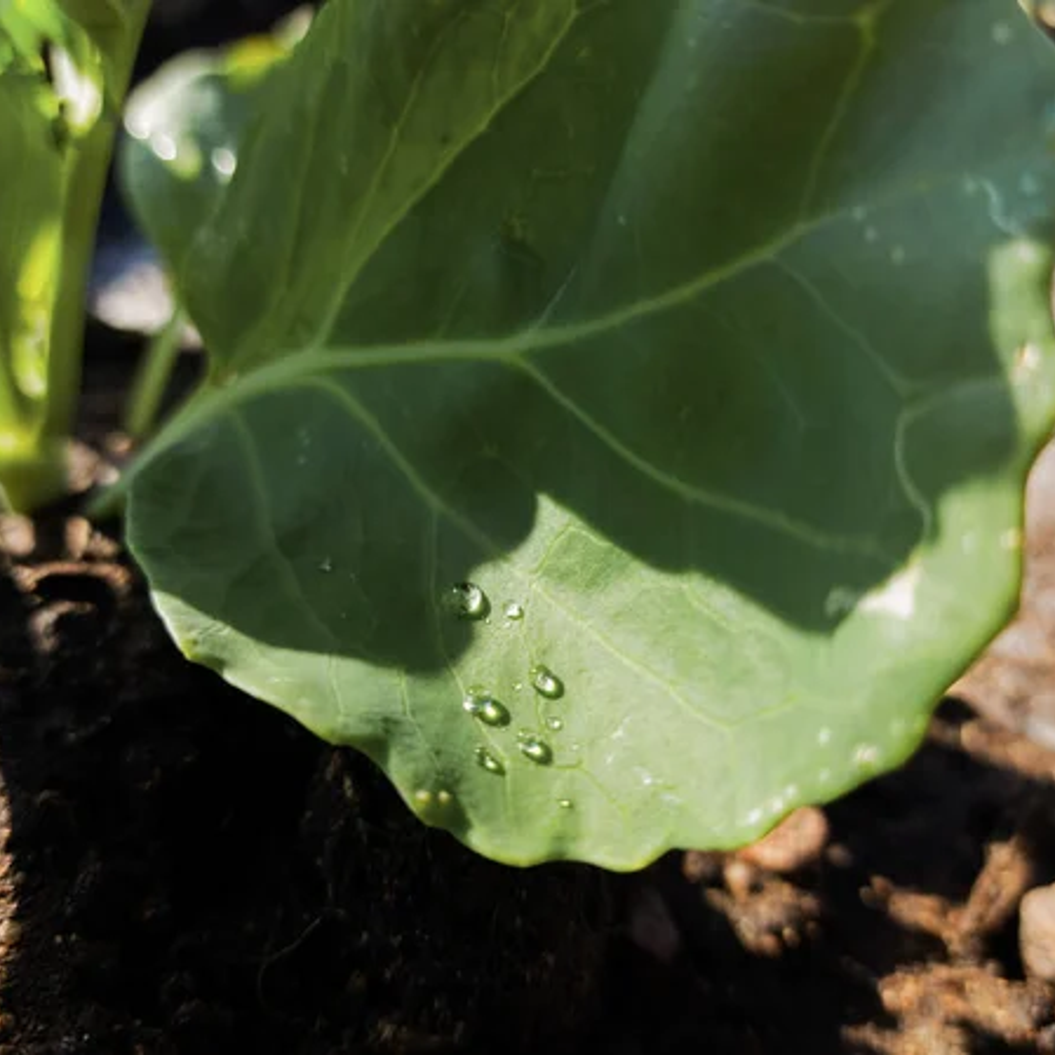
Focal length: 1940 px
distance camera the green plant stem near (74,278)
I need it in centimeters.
19.7cm
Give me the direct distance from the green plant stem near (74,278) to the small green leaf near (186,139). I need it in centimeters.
2.9cm
